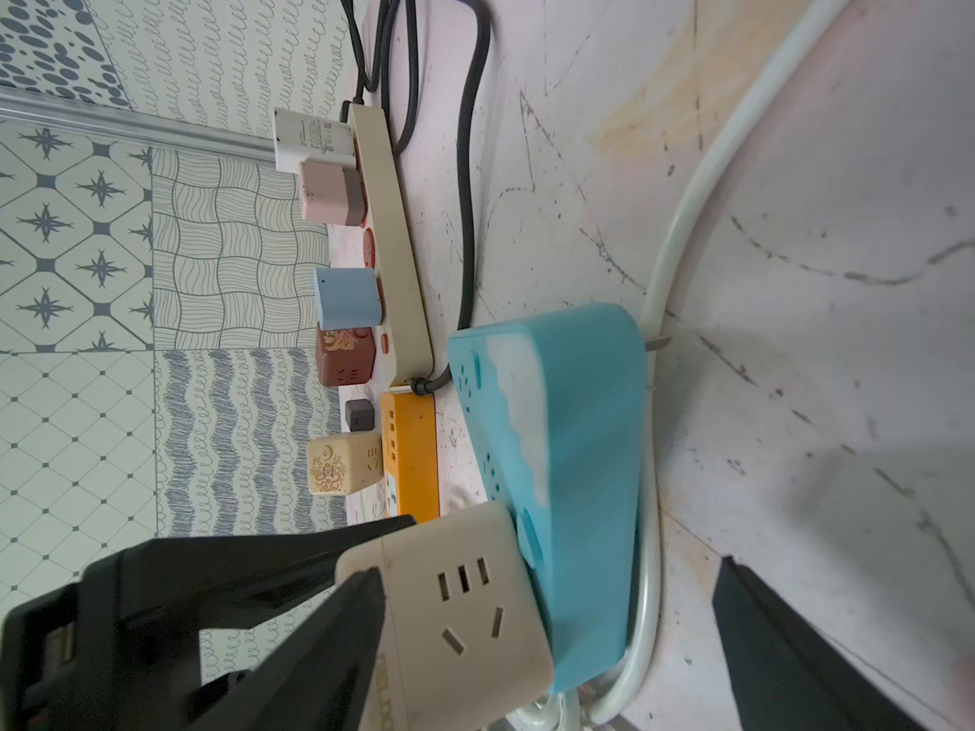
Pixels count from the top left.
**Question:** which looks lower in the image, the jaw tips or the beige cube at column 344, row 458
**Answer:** the jaw tips

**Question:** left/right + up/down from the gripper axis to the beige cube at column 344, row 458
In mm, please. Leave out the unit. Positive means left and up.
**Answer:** [216, -197]

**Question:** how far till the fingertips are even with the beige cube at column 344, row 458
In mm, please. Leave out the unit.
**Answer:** 283

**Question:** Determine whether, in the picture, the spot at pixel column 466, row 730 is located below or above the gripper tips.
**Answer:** below

